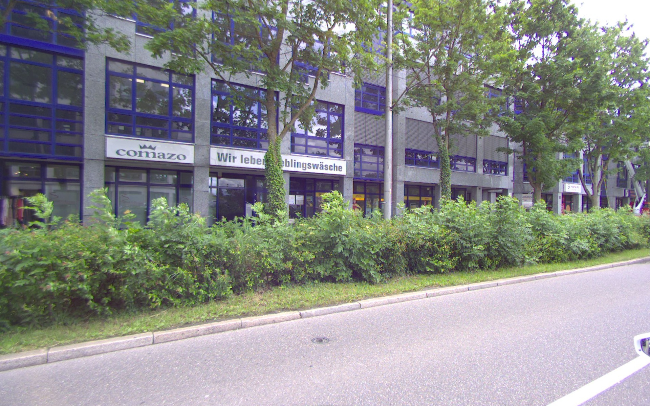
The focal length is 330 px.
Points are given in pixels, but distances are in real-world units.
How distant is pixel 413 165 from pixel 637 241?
10.8 meters

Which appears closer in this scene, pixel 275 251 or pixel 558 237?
pixel 275 251

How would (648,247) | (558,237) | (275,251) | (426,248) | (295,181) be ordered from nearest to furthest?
(275,251), (426,248), (558,237), (648,247), (295,181)

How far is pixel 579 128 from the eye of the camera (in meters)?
22.0

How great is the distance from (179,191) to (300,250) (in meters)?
12.6

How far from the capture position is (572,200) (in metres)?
31.5

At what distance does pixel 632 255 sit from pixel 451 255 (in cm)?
795

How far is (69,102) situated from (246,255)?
37.7ft

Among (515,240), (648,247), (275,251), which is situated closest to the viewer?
(275,251)

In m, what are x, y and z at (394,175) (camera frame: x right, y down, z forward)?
(3.96, -1.69, 19.75)

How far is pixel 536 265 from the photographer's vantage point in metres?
8.52

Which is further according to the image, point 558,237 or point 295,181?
point 295,181

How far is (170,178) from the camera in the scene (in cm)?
1618

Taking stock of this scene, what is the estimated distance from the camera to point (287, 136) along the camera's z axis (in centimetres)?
1605

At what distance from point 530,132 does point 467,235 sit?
13.1m

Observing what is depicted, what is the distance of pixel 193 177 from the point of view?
14.0 meters

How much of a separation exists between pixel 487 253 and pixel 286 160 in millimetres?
10187

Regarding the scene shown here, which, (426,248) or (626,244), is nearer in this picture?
(426,248)

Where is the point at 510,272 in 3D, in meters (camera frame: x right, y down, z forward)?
(4.26, 1.51, 7.75)

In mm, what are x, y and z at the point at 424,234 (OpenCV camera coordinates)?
(2097, 611, 7196)

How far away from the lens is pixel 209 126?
1435cm

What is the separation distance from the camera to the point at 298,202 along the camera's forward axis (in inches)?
761

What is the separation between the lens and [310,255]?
240 inches
